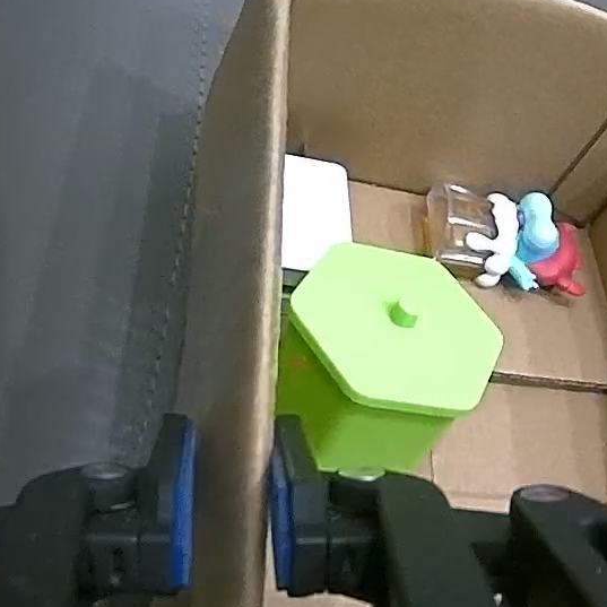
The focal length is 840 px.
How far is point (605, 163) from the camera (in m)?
0.275
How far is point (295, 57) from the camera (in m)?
0.245
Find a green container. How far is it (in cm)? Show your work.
Position in the image: (389, 349)
Opposite edges: (296, 288), (446, 427)
Size in pixels = sqrt((446 - 296)^2 + (427 - 288)^2) = 205 px
True size ≈ 4.9 cm
Distance from the camera = focal length * true size / size in pixels = 840 * 4.9 / 205 = 20.1 cm
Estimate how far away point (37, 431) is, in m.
0.219
